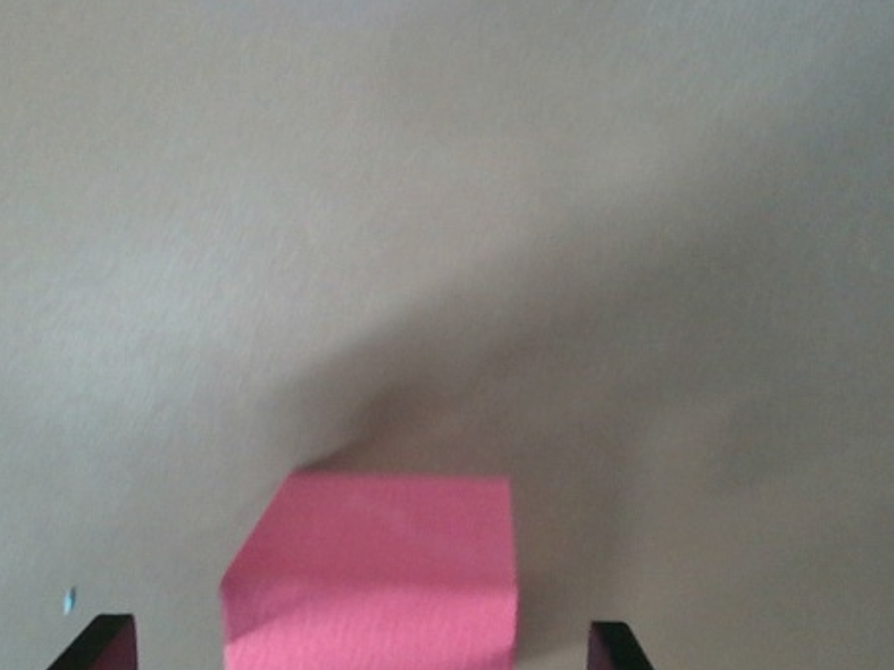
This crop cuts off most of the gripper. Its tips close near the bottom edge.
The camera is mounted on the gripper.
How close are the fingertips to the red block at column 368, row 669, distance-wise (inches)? The red block at column 368, row 669 is 0.4 in away.
